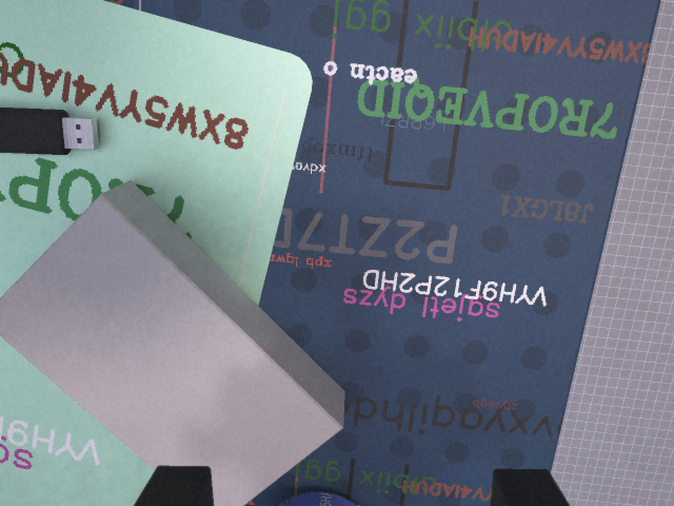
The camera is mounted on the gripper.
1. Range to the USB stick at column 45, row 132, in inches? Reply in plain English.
Looking through the camera, the USB stick at column 45, row 132 is about 8.9 in away.
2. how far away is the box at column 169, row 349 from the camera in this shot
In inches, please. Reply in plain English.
From the viewpoint of this photo, the box at column 169, row 349 is 9.0 in away.
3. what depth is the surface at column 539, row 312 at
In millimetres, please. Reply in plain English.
The surface at column 539, row 312 lies at roughly 251 mm from the camera.
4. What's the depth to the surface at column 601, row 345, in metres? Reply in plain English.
Seen from the camera, the surface at column 601, row 345 lies at a depth of 1.264 m.
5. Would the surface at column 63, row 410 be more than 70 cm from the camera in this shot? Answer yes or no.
no
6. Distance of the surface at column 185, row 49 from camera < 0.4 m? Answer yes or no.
yes
